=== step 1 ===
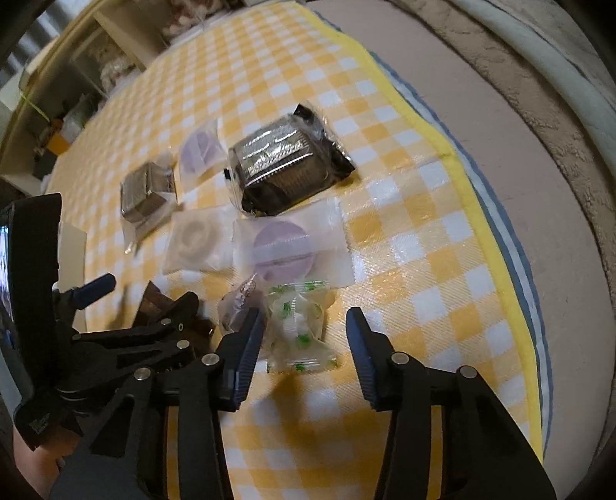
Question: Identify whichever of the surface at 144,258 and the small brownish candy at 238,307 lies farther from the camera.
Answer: surface at 144,258

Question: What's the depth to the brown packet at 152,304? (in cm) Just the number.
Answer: 16.5

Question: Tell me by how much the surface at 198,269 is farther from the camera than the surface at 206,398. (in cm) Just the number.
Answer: 12.1

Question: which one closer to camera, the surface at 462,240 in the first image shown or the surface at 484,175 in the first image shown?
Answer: surface at 462,240 in the first image shown

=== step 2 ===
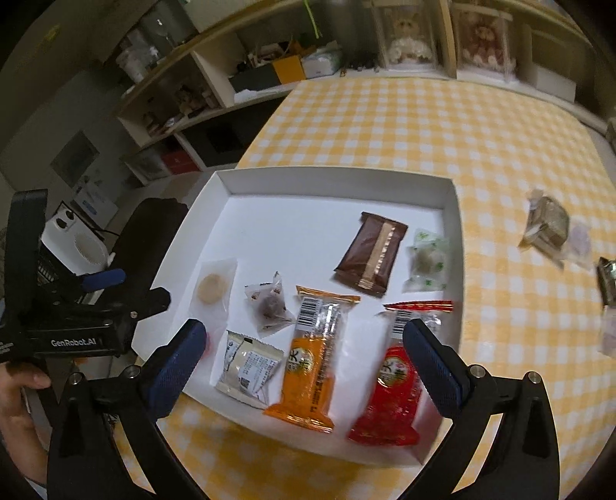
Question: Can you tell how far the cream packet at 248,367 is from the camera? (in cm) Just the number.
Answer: 19.7

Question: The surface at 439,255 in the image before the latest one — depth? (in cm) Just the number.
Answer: 13.1

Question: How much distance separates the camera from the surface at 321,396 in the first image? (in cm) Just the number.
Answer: 12.6

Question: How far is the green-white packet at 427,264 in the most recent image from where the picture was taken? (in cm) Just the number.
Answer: 20.2

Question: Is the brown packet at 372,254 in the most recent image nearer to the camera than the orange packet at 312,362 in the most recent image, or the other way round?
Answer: orange packet

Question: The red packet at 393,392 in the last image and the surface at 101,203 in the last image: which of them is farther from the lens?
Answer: surface at 101,203 in the last image

